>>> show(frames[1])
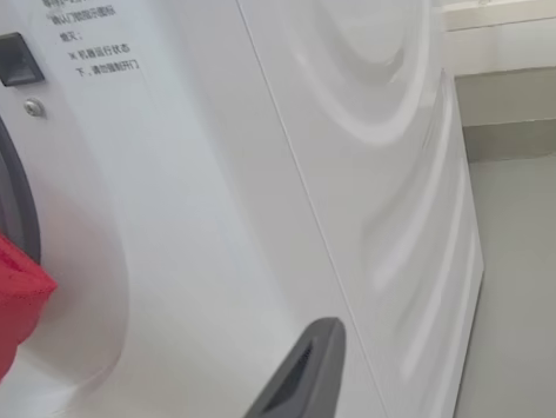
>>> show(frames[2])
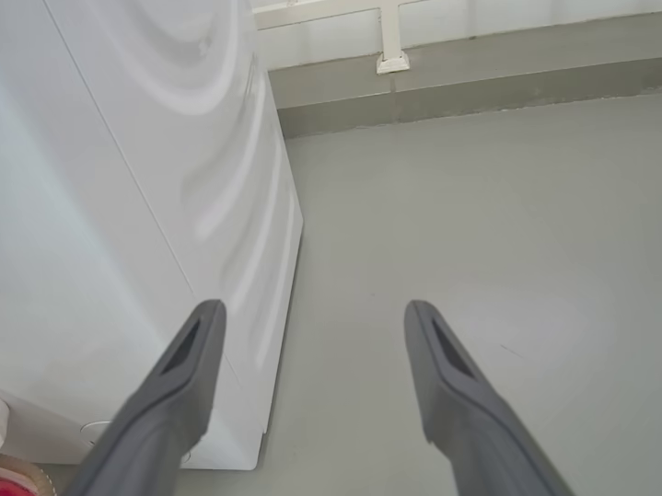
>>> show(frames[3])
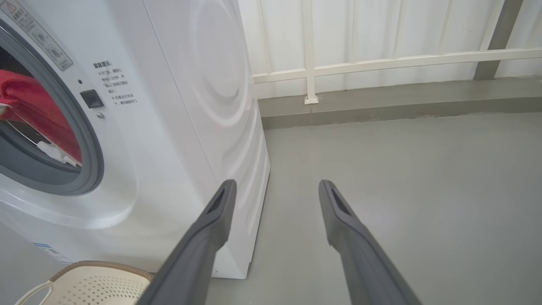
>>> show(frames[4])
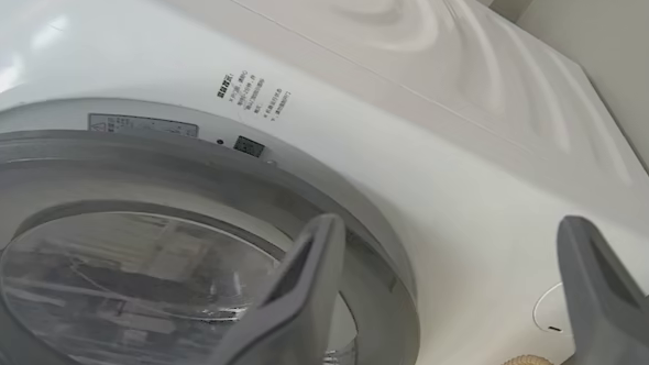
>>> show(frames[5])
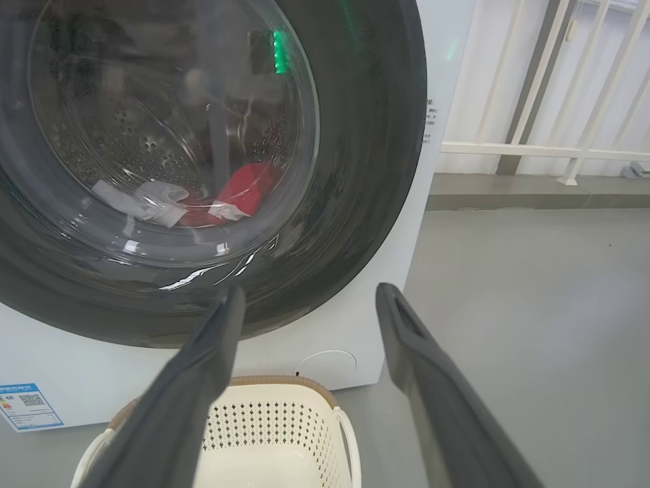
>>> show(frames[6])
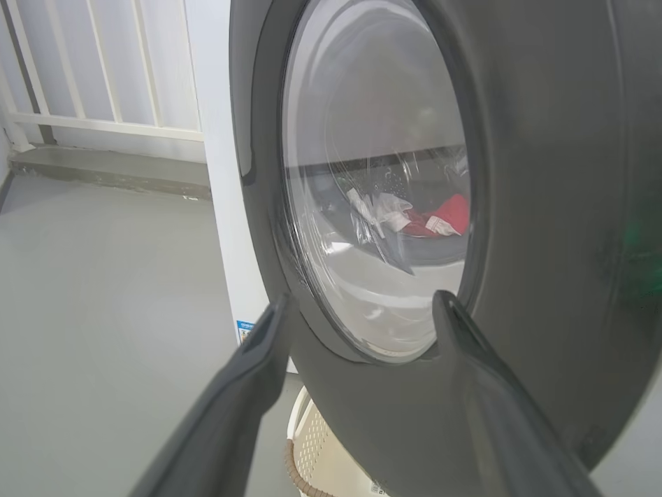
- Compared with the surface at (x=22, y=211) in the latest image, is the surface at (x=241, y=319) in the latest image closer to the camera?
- Yes.
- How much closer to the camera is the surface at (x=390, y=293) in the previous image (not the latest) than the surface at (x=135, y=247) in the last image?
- 1102 mm.
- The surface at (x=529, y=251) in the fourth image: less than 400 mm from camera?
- No.
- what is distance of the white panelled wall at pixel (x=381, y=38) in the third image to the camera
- Around 978 mm.
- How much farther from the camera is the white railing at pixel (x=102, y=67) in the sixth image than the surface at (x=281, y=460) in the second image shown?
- 910 mm.
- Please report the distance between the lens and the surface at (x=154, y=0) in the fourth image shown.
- Around 386 mm.
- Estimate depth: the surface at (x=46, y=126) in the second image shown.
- Around 215 mm.
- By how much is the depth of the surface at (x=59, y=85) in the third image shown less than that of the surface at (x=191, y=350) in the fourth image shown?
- 452 mm.
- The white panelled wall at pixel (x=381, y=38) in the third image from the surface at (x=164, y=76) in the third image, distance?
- Around 1118 mm.
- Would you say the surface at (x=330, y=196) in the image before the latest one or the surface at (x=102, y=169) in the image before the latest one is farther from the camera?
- The surface at (x=102, y=169) in the image before the latest one.
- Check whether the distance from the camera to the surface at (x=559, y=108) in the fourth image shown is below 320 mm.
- No.
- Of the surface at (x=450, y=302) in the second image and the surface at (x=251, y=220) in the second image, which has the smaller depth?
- The surface at (x=251, y=220) in the second image.
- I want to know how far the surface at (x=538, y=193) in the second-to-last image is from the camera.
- Around 1510 mm.
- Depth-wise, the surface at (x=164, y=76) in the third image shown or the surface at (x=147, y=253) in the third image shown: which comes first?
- The surface at (x=164, y=76) in the third image shown.
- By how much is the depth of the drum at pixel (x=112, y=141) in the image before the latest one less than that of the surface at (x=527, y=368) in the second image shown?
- 154 mm.
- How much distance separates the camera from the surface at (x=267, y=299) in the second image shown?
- Around 558 mm.
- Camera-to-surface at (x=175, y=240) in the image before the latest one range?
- Around 421 mm.
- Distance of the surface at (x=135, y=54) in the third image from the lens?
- Around 204 mm.
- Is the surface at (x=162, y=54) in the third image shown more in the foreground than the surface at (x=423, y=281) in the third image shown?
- Yes.
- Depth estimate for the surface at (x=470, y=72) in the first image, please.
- Around 1258 mm.
